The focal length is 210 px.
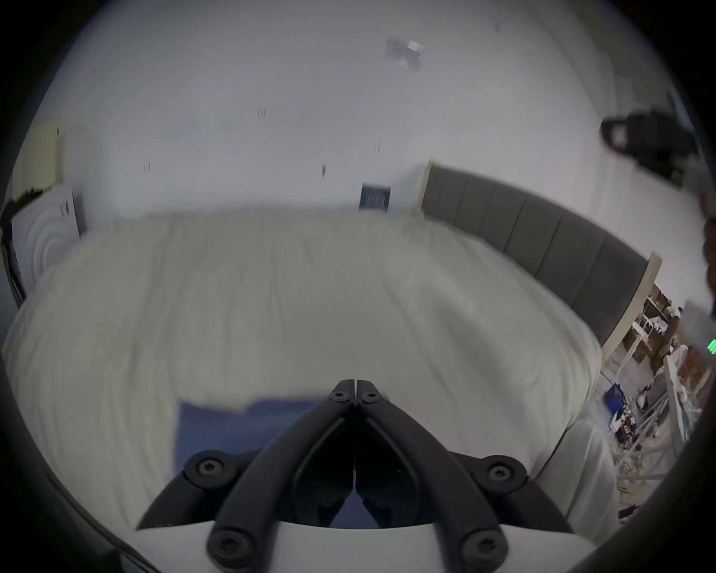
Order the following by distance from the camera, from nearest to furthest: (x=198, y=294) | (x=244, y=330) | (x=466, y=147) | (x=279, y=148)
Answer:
(x=244, y=330)
(x=198, y=294)
(x=279, y=148)
(x=466, y=147)

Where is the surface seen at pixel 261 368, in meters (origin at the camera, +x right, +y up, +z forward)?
(-0.128, -0.107, 0.250)

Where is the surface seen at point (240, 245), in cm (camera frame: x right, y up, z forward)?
(-31.4, 11.2, 50.5)

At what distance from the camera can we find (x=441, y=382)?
0.904 feet

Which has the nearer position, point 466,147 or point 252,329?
point 252,329

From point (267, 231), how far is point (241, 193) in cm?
52.0

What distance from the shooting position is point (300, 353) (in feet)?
0.932

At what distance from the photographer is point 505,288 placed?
1.689 ft

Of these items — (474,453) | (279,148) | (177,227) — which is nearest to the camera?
(474,453)

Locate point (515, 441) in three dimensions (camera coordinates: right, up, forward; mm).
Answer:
(224, -218, 193)

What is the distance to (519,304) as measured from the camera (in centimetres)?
45.7

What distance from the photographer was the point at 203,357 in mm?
234

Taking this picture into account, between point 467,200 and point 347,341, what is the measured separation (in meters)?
0.848

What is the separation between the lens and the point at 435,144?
3.439 ft

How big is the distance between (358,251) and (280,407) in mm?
438

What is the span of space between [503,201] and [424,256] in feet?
1.404

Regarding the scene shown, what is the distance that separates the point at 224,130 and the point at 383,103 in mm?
812

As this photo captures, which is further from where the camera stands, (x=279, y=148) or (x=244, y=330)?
(x=279, y=148)

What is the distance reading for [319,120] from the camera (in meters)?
0.821

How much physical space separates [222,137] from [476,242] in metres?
1.231

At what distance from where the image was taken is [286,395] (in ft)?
0.752

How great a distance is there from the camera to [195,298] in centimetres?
31.5

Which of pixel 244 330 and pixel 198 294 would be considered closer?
pixel 244 330
